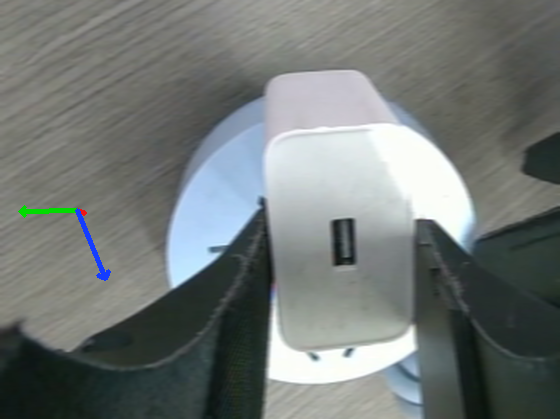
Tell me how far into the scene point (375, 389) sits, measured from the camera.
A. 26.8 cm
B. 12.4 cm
A
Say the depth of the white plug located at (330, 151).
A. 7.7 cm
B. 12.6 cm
B
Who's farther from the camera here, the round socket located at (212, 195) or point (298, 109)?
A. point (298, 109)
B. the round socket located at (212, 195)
B
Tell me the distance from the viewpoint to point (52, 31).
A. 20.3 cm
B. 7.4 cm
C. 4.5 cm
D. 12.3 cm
A
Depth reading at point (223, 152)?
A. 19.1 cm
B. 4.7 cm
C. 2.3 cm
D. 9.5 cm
A
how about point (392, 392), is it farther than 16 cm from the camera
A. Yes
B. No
A
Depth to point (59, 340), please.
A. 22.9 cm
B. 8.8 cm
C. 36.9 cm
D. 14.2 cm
A
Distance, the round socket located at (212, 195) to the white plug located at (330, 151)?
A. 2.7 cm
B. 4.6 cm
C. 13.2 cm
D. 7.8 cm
D
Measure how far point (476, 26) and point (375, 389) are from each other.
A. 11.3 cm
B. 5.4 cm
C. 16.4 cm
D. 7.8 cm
C
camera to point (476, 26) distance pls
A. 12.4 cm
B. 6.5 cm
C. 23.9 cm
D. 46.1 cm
C
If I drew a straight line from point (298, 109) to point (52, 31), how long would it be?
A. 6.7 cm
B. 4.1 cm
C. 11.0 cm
C
